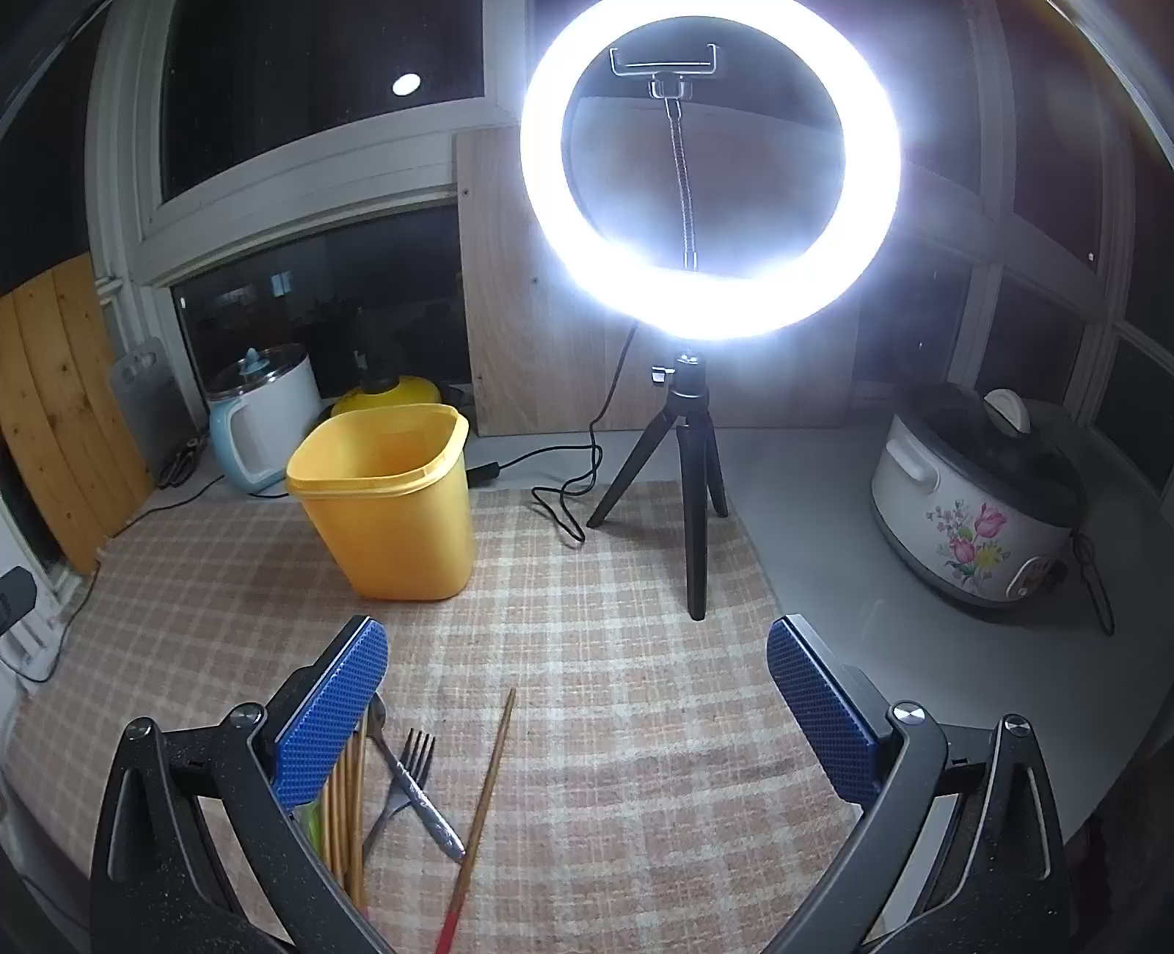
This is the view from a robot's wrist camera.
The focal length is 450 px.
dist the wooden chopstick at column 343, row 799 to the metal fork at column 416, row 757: 0.065 metres
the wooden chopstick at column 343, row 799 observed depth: 0.223 metres
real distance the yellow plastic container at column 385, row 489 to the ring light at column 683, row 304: 0.234 metres
